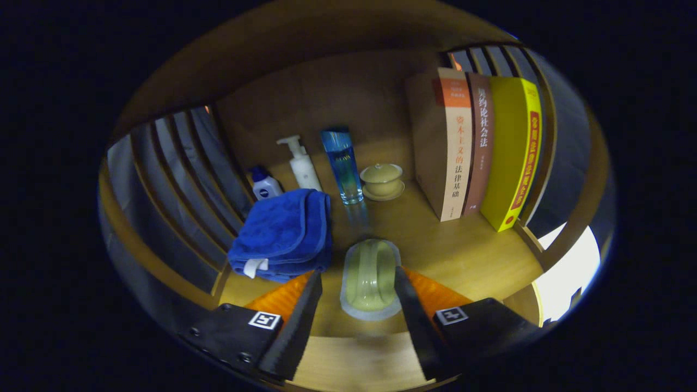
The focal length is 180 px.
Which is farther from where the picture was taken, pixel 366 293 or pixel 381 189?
pixel 381 189

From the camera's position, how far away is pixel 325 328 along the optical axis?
0.166m

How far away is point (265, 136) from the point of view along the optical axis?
33.2cm

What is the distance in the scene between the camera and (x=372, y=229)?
12.16 inches

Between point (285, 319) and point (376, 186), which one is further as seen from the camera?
point (376, 186)

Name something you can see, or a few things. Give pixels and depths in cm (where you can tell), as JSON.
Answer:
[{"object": "saucer", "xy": [385, 198], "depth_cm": 35.5}, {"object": "clear packet", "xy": [370, 278]}, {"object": "blue cap", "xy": [259, 172], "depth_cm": 35.1}, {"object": "white pump bottle", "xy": [301, 163], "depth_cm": 34.6}, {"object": "folded blue towel", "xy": [283, 234], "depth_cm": 23.9}, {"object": "tall blue glass bottle", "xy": [343, 165]}]

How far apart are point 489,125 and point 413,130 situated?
17.4 cm

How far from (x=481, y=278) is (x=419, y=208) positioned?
196 millimetres

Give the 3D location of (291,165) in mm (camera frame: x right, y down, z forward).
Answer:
(-133, -91, 352)

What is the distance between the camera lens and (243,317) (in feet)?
0.183

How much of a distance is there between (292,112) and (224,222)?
295 millimetres

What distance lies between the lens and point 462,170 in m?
0.223

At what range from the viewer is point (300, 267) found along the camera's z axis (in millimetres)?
220

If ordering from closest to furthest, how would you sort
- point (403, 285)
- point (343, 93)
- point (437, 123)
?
1. point (403, 285)
2. point (437, 123)
3. point (343, 93)

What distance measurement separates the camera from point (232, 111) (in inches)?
10.96

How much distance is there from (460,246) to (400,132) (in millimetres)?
282

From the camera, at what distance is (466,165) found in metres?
0.217

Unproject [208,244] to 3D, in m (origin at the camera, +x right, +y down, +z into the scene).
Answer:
(-0.268, 0.085, 0.235)
